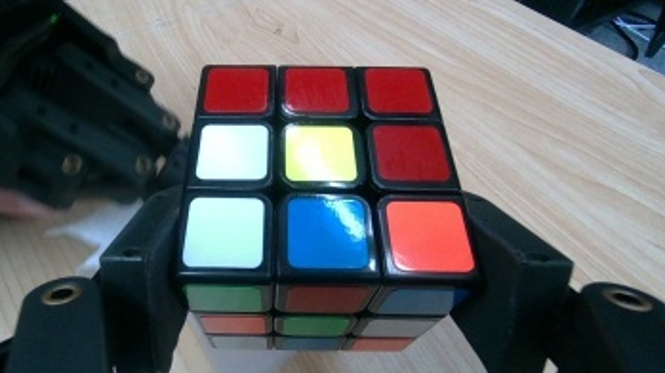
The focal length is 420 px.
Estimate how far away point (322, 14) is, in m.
0.342
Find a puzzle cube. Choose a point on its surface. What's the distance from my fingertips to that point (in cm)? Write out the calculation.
Where the fingertips would meet: at (304, 221), depth ≈ 11.2 cm
Puzzle cube: at (322, 160), depth ≈ 7.7 cm
Ahead = object depth - fingertip depth = 7.7 - 11.2 = -3.5 cm
Right of the fingertips ≈ 0.1 cm
Down from the fingertips ≈ -1.3 cm
Straight-line distance = sqrt(ahead^2 + right^2 + down^2) = sqrt((-3.5)^2 + 0.1^2 + (-1.3)^2) = 3.7 cm
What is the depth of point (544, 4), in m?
1.179
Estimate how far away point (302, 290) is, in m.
0.068
